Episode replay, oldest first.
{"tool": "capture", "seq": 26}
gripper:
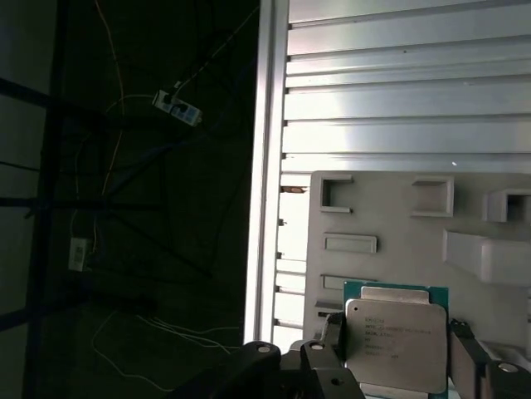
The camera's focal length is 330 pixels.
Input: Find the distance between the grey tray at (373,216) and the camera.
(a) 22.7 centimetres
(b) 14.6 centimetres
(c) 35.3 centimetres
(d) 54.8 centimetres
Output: (c)
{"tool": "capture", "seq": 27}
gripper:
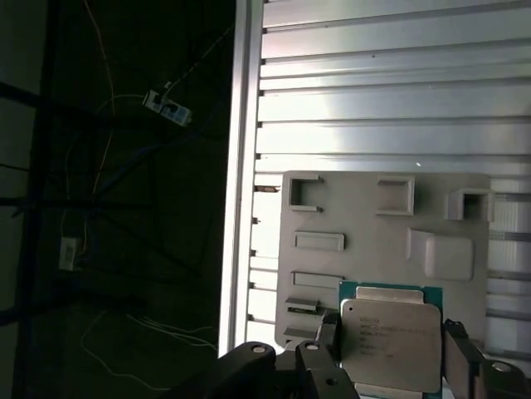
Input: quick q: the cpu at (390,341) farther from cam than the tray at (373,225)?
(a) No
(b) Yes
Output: (a)
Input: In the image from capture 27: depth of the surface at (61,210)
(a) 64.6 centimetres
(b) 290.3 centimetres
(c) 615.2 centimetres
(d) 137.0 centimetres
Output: (d)
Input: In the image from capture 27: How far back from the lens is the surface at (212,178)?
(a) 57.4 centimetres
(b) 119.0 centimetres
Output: (b)
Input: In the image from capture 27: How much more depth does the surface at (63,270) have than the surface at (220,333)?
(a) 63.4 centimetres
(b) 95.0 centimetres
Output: (b)
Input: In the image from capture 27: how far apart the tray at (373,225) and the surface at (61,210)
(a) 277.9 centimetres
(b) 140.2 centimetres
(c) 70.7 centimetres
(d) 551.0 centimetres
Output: (b)
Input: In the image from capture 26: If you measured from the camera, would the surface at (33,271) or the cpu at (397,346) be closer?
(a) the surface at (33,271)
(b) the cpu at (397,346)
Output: (b)
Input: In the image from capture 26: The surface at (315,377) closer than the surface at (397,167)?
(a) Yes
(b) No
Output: (a)
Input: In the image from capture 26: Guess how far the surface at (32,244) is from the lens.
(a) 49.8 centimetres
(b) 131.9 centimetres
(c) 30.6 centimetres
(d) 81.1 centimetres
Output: (b)
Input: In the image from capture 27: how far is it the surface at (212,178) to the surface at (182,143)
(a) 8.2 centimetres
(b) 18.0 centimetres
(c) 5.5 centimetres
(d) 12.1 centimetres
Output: (b)
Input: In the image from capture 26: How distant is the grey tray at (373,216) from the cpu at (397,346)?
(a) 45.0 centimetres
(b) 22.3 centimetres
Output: (b)
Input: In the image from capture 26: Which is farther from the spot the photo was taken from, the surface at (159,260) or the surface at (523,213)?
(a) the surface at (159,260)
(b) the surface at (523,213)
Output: (a)
